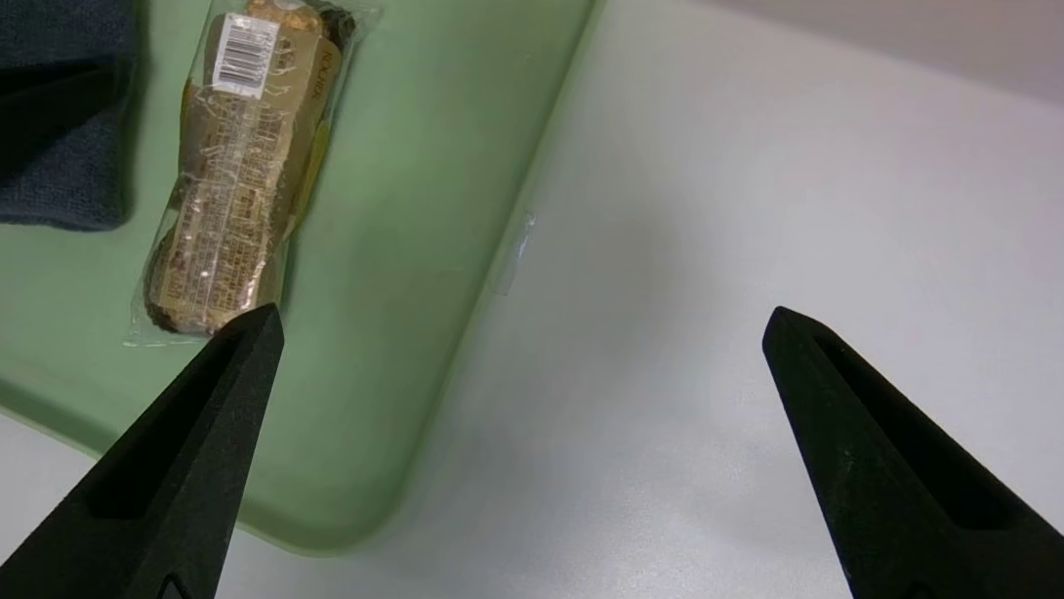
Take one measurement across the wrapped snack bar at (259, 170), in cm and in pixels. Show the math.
True size ≈ 4.3 cm
Edges: (179, 152), (313, 183)
Size in the image = √((313 − 179)² + (183 − 152)²) = 138 px
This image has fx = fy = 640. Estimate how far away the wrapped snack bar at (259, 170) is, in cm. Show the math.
Distance from the camera = focal length × true size ÷ size in the image = 640 × 4.3 ÷ 138 = 19.9 cm
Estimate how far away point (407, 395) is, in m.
0.226
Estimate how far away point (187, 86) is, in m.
0.204
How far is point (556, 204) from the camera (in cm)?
22.0
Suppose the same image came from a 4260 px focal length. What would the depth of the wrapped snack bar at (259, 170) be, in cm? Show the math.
Distance from the camera = focal length × true size ÷ size in the image = 4260 × 4.3 ÷ 138 = 132.7 cm
